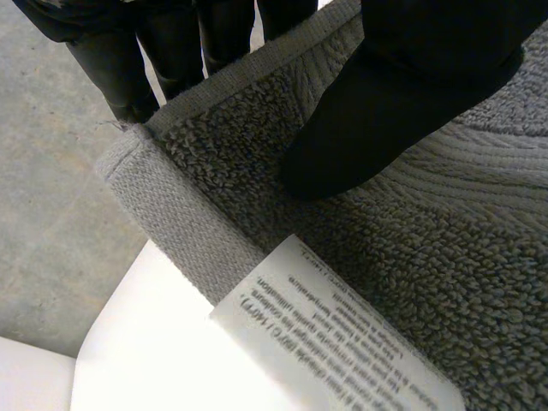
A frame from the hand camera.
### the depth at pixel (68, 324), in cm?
50

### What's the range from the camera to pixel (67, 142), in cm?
46

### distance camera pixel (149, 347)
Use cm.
33

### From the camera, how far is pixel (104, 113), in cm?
48

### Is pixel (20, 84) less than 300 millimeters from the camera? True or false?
false

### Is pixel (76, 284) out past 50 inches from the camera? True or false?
false

